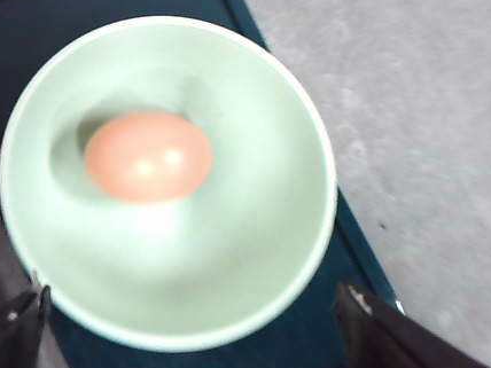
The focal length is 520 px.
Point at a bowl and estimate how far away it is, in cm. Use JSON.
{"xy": [185, 274], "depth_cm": 24.7}
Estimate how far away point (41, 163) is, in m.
0.218
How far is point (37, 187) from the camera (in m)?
0.215
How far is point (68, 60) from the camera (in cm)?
21.4
